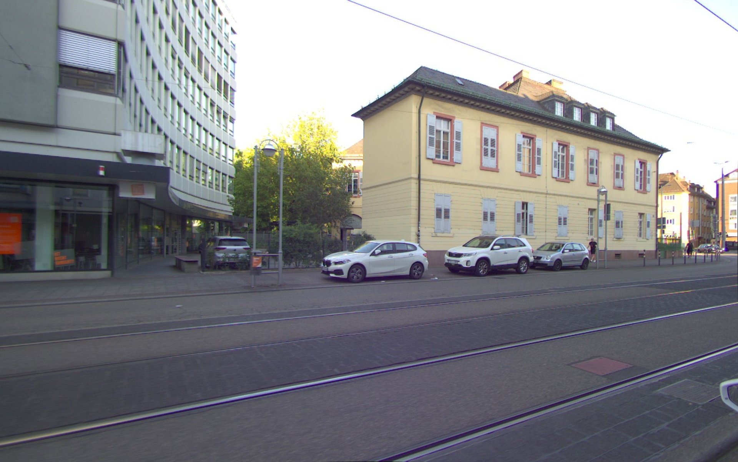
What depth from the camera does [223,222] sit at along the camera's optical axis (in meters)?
44.1

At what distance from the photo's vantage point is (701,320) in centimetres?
661

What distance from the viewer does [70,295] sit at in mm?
9534

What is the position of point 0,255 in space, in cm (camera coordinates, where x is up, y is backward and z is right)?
(-67, -1192, -1170)

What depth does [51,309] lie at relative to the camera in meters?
7.83

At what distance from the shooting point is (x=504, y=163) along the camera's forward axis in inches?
909

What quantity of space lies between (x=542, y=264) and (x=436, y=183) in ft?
24.0

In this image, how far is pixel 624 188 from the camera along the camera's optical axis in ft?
98.1

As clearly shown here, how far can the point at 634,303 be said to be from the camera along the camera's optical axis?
8259mm

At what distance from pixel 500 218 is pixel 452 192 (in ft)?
13.1

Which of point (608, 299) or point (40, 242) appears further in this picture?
point (40, 242)

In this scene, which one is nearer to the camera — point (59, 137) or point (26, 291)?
point (26, 291)

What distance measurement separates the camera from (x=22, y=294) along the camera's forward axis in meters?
9.49

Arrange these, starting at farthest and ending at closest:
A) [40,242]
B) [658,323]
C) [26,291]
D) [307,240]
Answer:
[307,240]
[40,242]
[26,291]
[658,323]

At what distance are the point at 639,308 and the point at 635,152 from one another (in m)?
29.3

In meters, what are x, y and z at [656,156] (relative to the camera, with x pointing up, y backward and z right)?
(6.27, -32.12, 24.14)

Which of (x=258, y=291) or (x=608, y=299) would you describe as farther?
(x=258, y=291)

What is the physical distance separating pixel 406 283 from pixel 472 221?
415 inches

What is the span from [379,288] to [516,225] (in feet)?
49.3

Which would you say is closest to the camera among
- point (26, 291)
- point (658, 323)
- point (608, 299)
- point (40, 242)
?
point (658, 323)

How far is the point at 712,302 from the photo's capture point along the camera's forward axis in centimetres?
870

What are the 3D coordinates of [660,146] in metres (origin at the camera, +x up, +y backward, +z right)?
(7.12, -32.00, 24.40)

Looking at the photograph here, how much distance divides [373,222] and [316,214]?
5.30 meters
